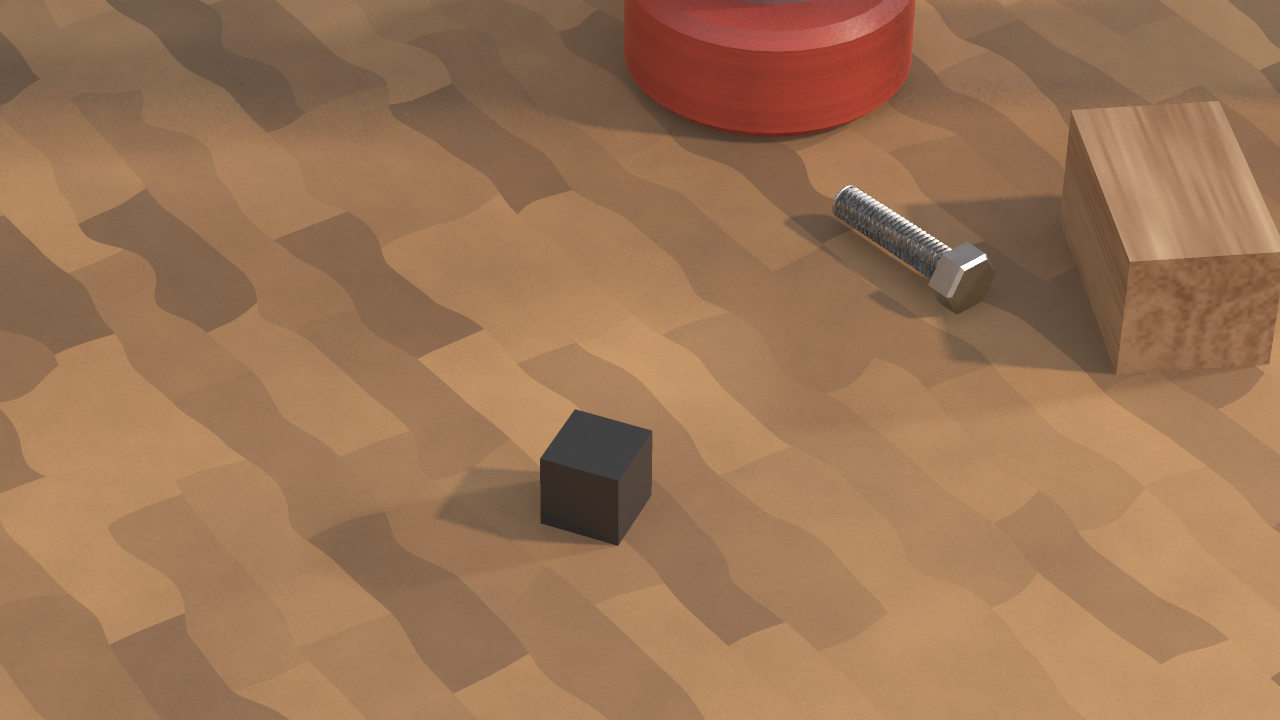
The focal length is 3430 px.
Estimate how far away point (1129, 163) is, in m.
0.888
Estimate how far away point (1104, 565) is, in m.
0.819
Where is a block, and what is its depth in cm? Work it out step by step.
Pixel: (596, 477)
Endpoints: (579, 534), (612, 420)
Apparent size = √((612 − 579)² + (534 − 420)²) = 119 px
Physical size ≈ 2.9 cm
Distance = focal length × physical size / apparent size = 3430 × 2.9 / 119 = 83.6 cm
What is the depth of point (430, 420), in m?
0.860
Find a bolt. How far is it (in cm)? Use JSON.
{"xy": [920, 250], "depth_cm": 90.0}
